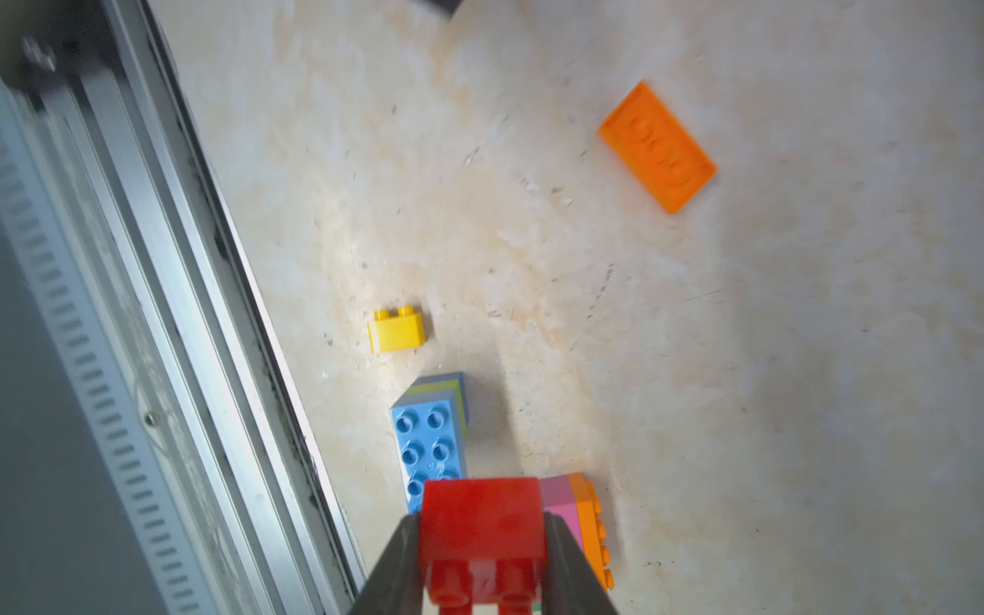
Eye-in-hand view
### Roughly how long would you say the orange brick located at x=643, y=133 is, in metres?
0.064

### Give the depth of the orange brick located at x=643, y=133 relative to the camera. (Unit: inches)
7.7

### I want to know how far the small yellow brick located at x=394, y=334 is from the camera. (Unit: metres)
0.216

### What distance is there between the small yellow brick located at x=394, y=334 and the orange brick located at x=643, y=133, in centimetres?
18.3

